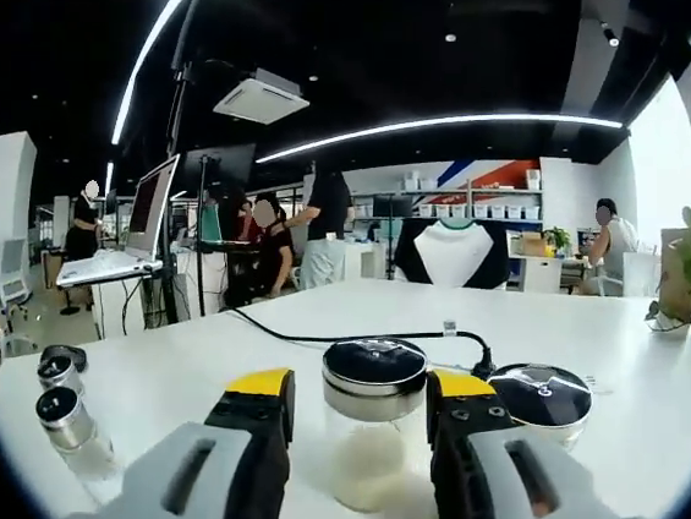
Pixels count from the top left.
[request] Is point <514, 196> nearer to the camera than point <188, 180>, or the other way round?
a. point <188, 180>
b. point <514, 196>
[reply] a.
[request] Is point <231, 413> nearer to the camera than point <201, 223>, or the other way round?
a. point <201, 223>
b. point <231, 413>
[reply] b.
[request] Is point <448, 425> nearer to the camera than point <166, 310>, or the other way round?
a. point <166, 310>
b. point <448, 425>
[reply] b.
[request] Let me know the depth of point <219, 96>.
a. 22.38 metres
b. 10.76 metres
c. 5.17 metres
d. 2.49 metres
[reply] d.
